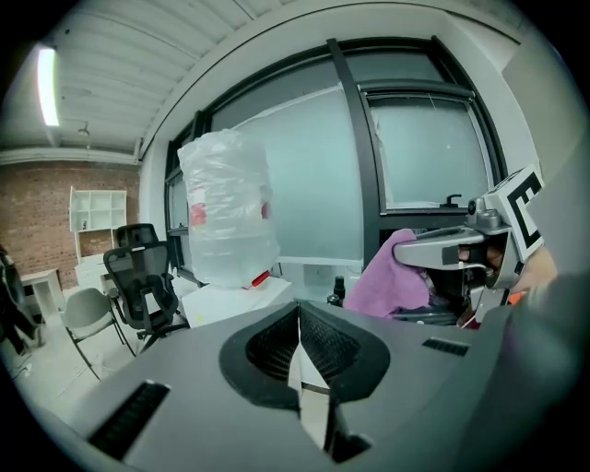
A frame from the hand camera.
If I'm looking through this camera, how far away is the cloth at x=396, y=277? Roughly 14.1 centimeters
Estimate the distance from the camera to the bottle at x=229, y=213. Roughly 31.0 centimeters
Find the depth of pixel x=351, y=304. Roughly 18.3 centimeters
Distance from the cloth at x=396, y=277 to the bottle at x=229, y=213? Roughly 34.3 centimeters
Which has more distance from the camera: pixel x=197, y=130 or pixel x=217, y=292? Pixel x=197, y=130
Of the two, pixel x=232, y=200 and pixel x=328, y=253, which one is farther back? Pixel x=328, y=253
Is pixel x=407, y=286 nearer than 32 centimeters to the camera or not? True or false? True
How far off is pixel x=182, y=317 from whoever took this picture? Roughly 112.8 centimeters
